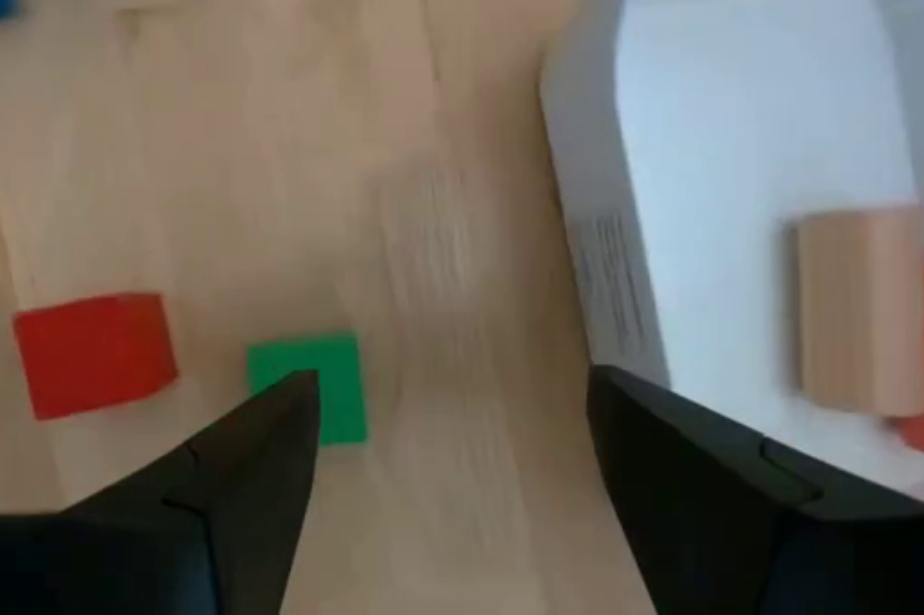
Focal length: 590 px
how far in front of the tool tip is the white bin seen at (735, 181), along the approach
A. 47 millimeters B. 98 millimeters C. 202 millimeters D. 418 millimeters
B
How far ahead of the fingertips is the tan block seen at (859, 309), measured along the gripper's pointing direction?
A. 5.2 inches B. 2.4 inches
B
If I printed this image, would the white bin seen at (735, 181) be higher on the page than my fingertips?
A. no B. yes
B
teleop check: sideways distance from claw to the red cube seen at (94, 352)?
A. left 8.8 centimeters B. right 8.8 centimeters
A
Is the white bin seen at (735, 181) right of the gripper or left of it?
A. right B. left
A
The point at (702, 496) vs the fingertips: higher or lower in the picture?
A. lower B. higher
A
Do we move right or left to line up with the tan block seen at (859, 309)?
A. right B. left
A
